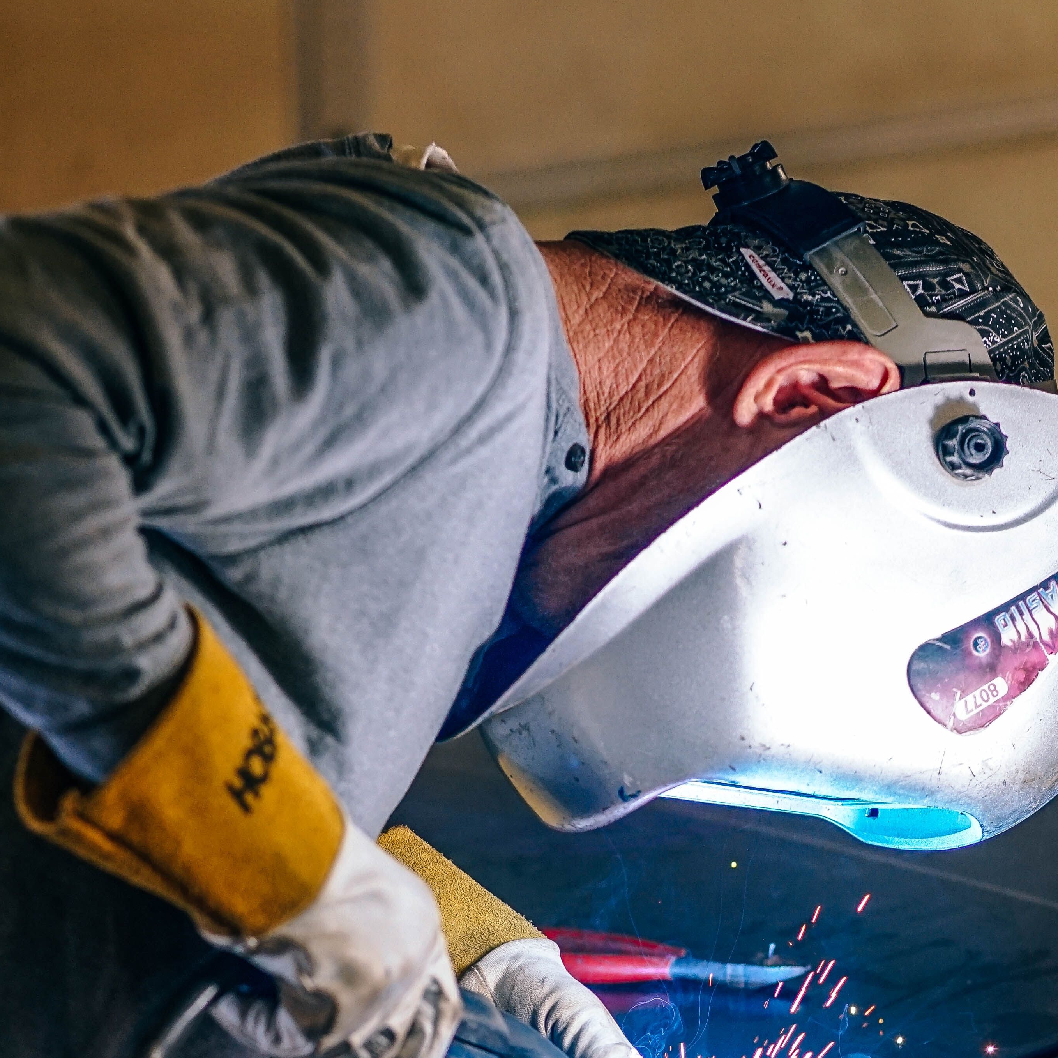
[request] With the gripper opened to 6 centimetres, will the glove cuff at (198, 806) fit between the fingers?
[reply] no
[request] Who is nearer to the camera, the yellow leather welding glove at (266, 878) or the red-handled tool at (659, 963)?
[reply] the yellow leather welding glove
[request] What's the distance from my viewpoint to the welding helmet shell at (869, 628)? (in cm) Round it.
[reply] 129 centimetres
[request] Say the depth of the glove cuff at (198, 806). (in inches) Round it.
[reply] 42 inches
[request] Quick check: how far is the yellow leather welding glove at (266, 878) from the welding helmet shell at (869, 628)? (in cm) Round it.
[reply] 35 centimetres
